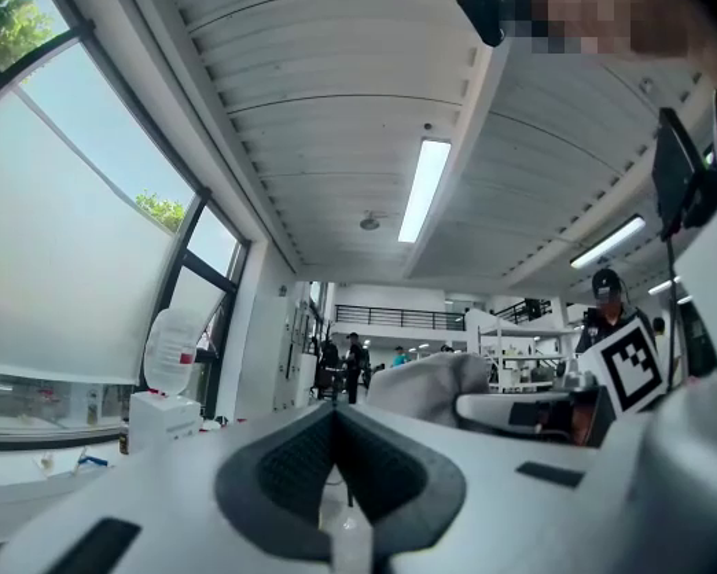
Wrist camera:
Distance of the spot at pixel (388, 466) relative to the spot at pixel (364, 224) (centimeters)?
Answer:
202.4cm
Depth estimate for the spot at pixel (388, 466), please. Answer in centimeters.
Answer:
6.4cm
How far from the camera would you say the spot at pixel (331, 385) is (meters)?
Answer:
3.458m
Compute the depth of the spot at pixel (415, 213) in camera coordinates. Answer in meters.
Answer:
1.813m
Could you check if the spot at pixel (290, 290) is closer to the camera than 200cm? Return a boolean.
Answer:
false
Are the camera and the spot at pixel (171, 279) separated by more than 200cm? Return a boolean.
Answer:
false
